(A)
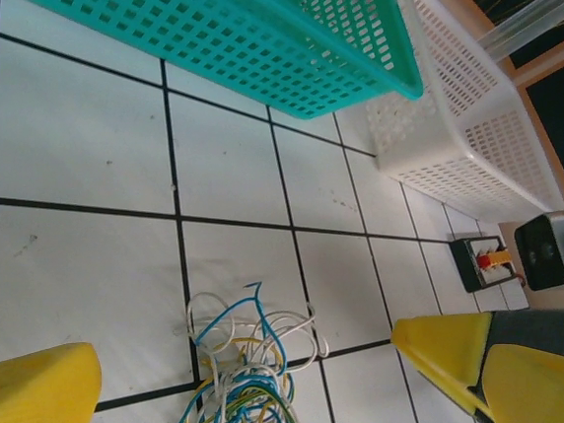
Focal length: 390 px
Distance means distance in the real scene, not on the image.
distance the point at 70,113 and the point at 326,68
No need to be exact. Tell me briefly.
My estimate is 175mm.
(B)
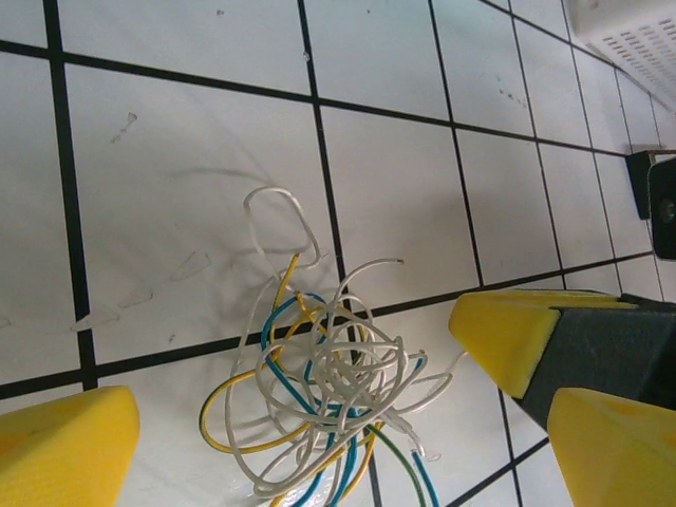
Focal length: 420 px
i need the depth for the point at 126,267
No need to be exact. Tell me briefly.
About 134mm.
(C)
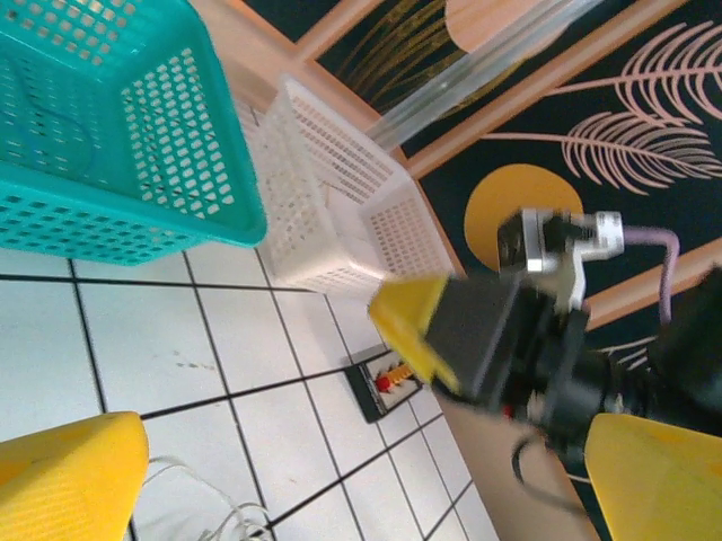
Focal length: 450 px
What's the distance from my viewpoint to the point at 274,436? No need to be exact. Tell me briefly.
Somewhere near 375mm.
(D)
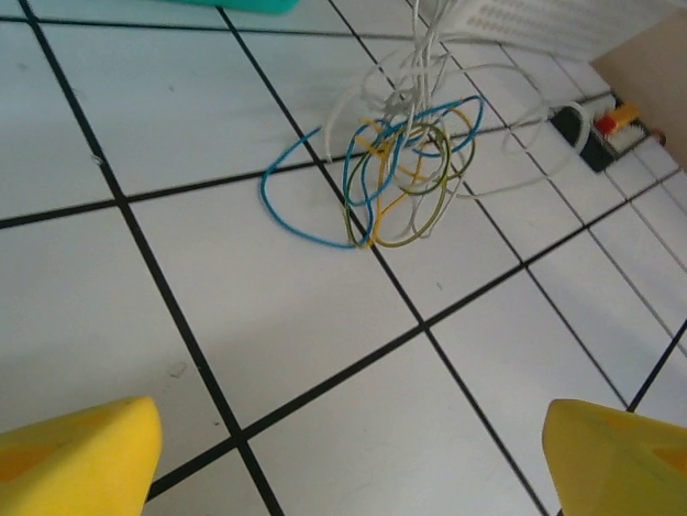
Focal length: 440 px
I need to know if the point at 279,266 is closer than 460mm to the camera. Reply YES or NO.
YES.
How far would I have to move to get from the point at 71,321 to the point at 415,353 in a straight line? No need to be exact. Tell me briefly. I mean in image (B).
About 146mm.
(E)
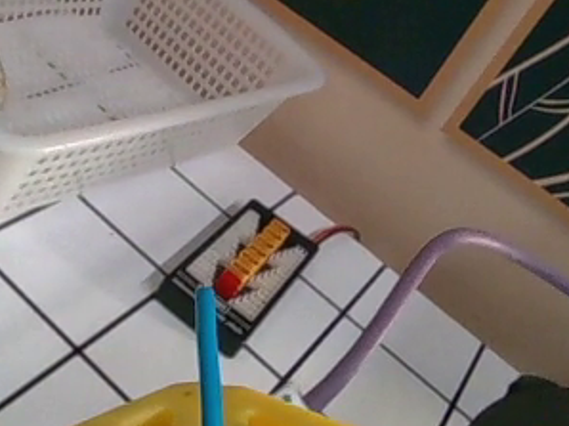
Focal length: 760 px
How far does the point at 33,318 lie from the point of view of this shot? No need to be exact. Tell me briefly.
446mm.
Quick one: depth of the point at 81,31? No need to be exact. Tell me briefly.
It's 697mm away.
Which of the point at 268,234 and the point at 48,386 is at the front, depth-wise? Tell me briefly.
Going with the point at 48,386.
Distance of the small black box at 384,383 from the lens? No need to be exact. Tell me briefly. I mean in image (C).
The camera is 521mm from the small black box at 384,383.
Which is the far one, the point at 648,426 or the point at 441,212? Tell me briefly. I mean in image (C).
The farther one is the point at 441,212.
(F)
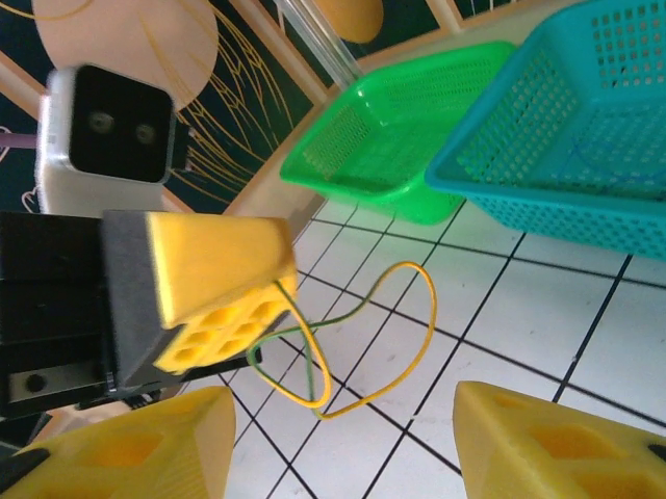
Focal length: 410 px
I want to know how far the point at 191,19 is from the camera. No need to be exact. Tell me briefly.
Estimated at 660mm.
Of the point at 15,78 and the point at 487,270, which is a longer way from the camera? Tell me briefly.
That's the point at 15,78.
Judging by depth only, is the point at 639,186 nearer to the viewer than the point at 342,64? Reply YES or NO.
YES.
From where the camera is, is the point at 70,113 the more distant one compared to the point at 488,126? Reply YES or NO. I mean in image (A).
NO.
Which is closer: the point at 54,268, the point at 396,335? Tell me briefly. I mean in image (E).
The point at 54,268 is closest.
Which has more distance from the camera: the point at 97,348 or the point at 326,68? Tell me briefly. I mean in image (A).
The point at 326,68, by depth.
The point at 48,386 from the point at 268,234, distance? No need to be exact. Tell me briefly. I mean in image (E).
About 213mm, straight-line.
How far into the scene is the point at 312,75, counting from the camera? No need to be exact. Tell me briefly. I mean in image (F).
About 789mm.
